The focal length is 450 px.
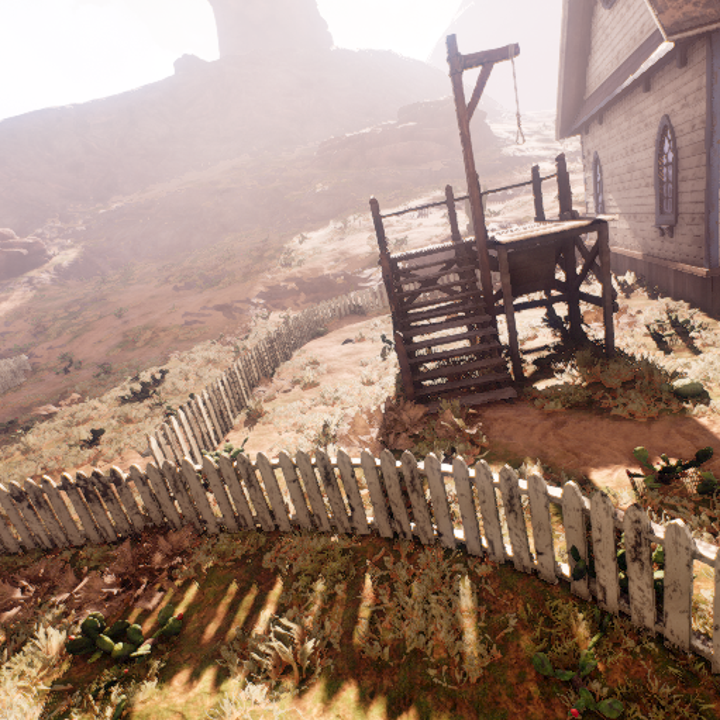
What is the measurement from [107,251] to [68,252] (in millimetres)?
3661

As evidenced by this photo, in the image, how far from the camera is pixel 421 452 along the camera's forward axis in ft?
18.8

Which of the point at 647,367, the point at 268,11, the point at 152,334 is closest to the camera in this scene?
the point at 647,367

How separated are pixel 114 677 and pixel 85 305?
33.9m

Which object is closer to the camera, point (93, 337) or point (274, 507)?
point (274, 507)

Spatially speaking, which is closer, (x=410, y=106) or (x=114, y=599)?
(x=114, y=599)

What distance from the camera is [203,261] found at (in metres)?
35.9

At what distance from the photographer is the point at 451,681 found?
2917mm

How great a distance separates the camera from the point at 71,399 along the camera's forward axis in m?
14.1

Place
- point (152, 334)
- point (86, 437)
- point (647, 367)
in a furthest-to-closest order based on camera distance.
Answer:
point (152, 334) → point (86, 437) → point (647, 367)

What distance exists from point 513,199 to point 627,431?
2857cm

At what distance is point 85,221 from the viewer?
49502 millimetres

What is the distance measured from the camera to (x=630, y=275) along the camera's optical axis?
44.1 feet

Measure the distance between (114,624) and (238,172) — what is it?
53471mm

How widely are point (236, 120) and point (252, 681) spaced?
7061cm

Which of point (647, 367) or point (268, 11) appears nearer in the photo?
point (647, 367)

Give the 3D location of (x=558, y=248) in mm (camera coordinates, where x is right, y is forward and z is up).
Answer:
(4144, 9198, 2280)

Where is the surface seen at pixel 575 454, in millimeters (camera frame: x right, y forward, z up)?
(2592, 5145, -1139)

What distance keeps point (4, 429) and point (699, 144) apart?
19.6 meters

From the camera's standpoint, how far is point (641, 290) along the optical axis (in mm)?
11543

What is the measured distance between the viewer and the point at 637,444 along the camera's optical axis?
5.01 meters

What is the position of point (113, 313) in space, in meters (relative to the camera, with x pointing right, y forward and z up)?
(-14.38, 28.06, 2.61)

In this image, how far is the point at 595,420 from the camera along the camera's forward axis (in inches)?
227
